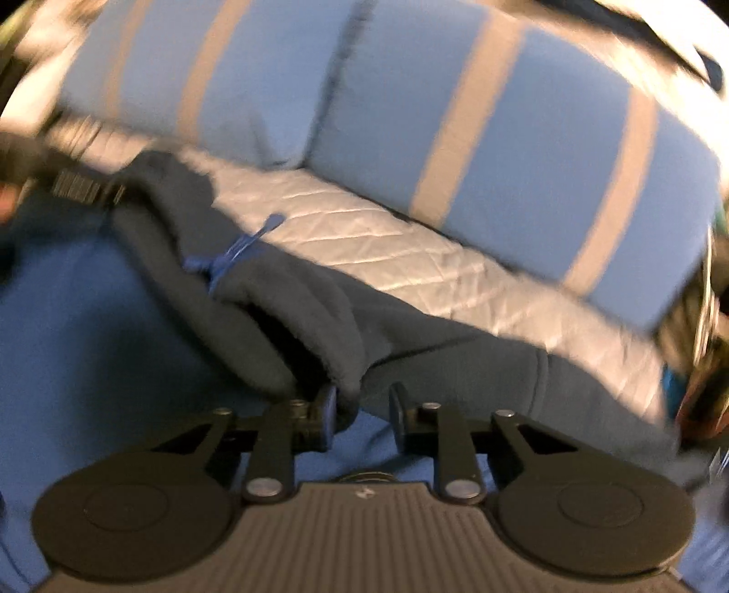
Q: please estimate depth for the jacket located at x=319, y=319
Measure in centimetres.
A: Approx. 15.0 centimetres.
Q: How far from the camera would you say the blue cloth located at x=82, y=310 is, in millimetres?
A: Approx. 178 millimetres.
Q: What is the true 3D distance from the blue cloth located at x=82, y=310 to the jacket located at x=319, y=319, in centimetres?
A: Approx. 18.1 centimetres.
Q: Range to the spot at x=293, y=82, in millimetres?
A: Approx. 349 millimetres.
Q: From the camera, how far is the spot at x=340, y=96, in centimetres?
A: Approx. 35.0 centimetres.
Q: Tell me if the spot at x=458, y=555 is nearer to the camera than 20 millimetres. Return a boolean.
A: False
